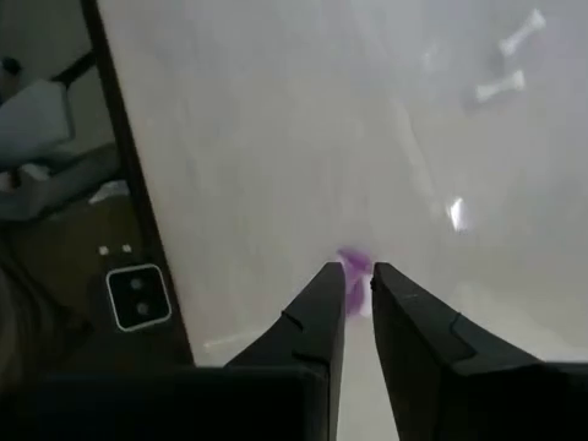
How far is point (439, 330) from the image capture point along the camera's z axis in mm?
68

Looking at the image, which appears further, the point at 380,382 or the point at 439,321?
the point at 380,382

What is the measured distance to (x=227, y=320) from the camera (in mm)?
290

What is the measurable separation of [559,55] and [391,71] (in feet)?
0.280

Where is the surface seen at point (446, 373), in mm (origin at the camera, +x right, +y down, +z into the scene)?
(23, 23, 59)

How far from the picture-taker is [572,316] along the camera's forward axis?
183mm

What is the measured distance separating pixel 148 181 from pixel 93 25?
157 millimetres

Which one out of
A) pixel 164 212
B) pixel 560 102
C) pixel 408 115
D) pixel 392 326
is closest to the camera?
pixel 392 326

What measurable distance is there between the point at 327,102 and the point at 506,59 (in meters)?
0.103

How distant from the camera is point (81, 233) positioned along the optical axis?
1.067ft

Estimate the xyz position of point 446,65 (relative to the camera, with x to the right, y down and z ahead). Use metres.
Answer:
(0.083, -0.085, 0.211)

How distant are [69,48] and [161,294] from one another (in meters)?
1.919

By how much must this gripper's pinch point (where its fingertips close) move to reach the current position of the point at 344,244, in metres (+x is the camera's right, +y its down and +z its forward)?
(0.011, -0.004, 0.135)

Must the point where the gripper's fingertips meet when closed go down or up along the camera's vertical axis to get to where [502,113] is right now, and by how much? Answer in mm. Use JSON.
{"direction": "up", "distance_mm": 74}

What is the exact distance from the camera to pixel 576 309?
0.182m

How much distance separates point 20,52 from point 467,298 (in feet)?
8.020

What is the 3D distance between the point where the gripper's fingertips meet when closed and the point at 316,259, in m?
0.145

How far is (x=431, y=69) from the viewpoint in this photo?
21.5cm

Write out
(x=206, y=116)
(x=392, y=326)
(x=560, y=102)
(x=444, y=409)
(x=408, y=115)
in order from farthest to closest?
(x=206, y=116), (x=408, y=115), (x=560, y=102), (x=392, y=326), (x=444, y=409)

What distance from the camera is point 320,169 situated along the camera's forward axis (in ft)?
0.823

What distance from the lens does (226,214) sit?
28.9 cm

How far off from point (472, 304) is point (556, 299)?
0.132ft

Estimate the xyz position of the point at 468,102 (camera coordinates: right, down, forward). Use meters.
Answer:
(0.093, -0.063, 0.206)

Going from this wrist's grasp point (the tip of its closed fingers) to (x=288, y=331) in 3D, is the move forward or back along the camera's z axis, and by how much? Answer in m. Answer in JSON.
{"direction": "back", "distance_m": 0.039}

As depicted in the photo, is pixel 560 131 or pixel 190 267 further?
pixel 190 267

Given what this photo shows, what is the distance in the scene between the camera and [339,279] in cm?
9.4

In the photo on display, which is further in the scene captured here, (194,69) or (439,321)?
(194,69)
